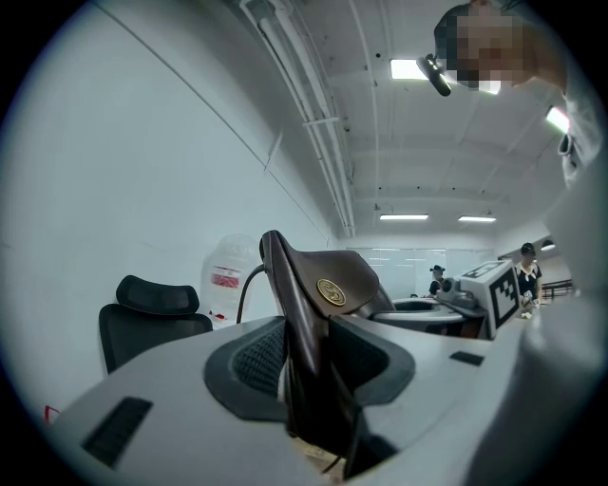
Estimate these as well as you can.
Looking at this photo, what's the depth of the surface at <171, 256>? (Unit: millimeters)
584 mm
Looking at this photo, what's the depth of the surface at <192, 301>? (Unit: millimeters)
524 mm
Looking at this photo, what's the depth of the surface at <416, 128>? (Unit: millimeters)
1745 mm
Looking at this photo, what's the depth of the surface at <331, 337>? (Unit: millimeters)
93 mm
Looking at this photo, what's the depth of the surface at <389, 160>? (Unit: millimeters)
2629 mm
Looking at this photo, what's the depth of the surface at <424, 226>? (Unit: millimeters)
3921 mm
